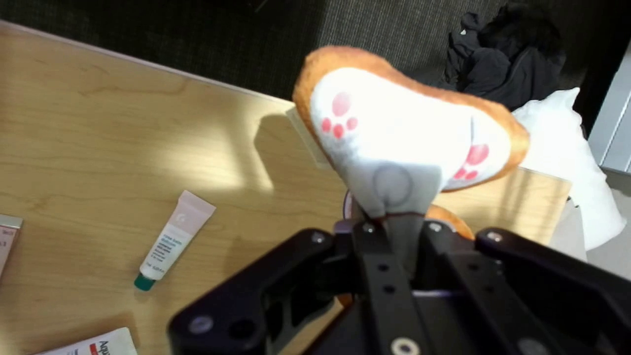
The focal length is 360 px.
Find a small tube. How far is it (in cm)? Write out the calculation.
Pixel: (193, 211)
Edges: (140, 289), (200, 198)
Size in pixels = √((200 - 140)² + (289 - 198)²) = 109 px
Physical size ≈ 7.0 cm
Distance from the camera = focal length × physical size / size in pixels = 360 × 7.0 / 109 = 23.1 cm
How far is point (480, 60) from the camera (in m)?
1.075
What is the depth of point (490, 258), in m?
0.108
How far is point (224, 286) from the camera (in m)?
0.096
